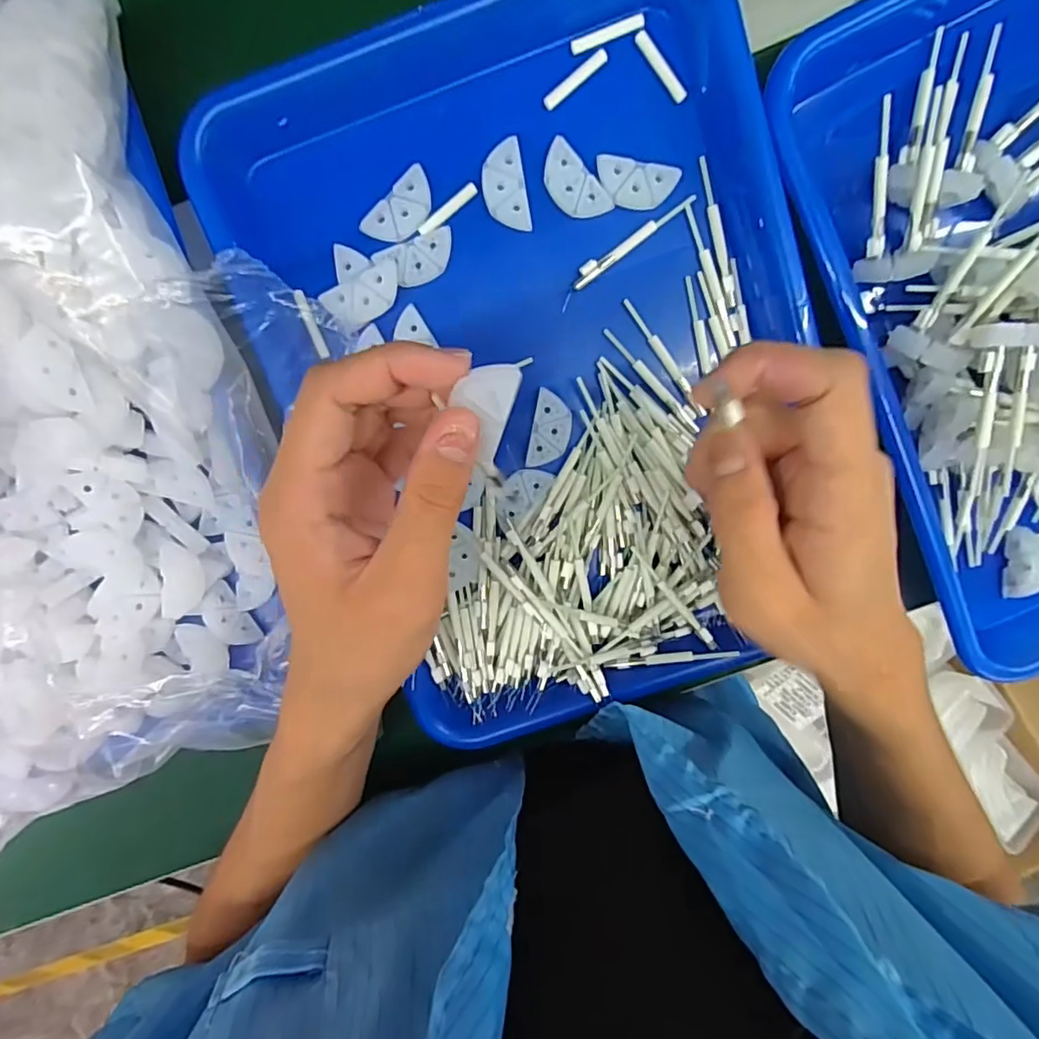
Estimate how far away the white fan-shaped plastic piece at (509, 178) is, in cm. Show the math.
Edge pixels: (505, 138), (521, 232)
Physical span ≈ 4.5 cm
Apparent span = √((521 − 505)² + (232 − 138)²) = 95 px
Focal length ≈ 570 px
Depth = focal length × physical span ÷ apparent span = 570 × 4.5 ÷ 95 = 27.0 cm
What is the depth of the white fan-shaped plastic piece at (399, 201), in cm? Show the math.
Edge pixels: (422, 168), (363, 233)
Physical span ≈ 4.2 cm
Apparent span = √((422 − 363)² + (233 − 168)²) = 88 px
Depth = focal length × physical span ÷ apparent span = 570 × 4.2 ÷ 88 = 27.2 cm
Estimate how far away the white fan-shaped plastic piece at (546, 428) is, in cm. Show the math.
Edge pixels: (548, 389), (532, 468)
Physical span ≈ 4.1 cm
Apparent span = √((548 − 532)² + (468 − 389)²) = 81 px
Depth = focal length × physical span ÷ apparent span = 570 × 4.1 ÷ 81 = 28.9 cm
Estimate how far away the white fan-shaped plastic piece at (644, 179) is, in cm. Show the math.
Edge pixels: (596, 161), (682, 177)
Physical span ≈ 4.1 cm
Apparent span = √((682 − 596)² + (177 − 161)²) = 87 px
Depth = focal length × physical span ÷ apparent span = 570 × 4.1 ÷ 87 = 26.9 cm
